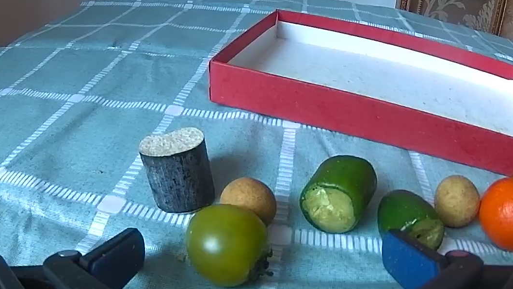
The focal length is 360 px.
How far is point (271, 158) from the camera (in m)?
0.229
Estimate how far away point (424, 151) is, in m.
0.241
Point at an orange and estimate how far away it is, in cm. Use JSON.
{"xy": [512, 213], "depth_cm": 15.4}
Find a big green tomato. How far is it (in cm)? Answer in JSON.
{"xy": [227, 242], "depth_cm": 13.5}
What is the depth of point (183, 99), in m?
0.284
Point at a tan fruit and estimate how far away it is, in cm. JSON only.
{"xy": [456, 200], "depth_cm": 17.5}
